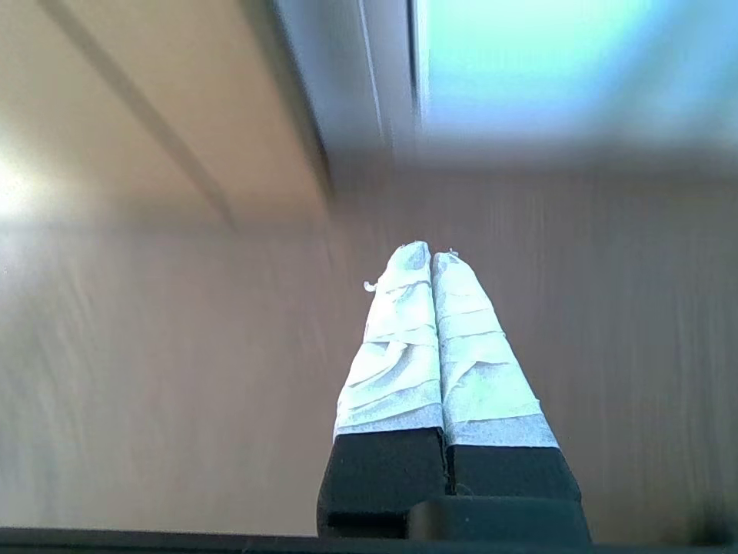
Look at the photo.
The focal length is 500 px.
From the surface at (636, 64) to the smooth sliding wardrobe door at (623, 68) it is 0.017 m.
In this photo, of the surface at (8, 436) and the smooth sliding wardrobe door at (623, 68), the more distant one is the surface at (8, 436).
Taking depth into account, the surface at (8, 436) and the wooden floor at (655, 324) are 0.982 m apart.
In the real scene, the surface at (264, 31) and the surface at (57, 57) are separated by 0.217 m, point to point.
Measured from the camera, the wooden floor at (655, 324) is 0.710 m away.
The camera is separated from the surface at (264, 31) by 0.448 m.
The depth of the surface at (296, 259) is 0.796 m.
The surface at (217, 211) is at a depth of 0.816 m.
